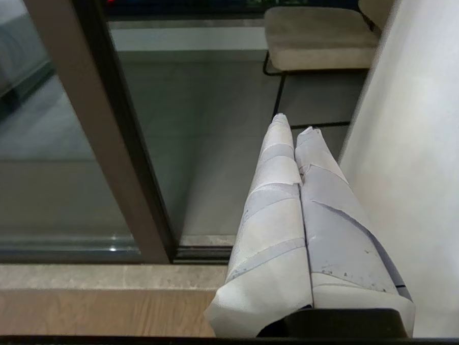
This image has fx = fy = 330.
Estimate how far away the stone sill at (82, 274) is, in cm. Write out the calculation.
True size: about 8.2 cm
Opposite edges: (82, 264), (82, 290)
Size in pixels = 290 - 264 = 26 px
Depth = focal length * true size / size in pixels = 330 * 8.2 / 26 = 104.1 cm
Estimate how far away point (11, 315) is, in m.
0.977
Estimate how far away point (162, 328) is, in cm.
95.4
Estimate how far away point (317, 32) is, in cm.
157.0
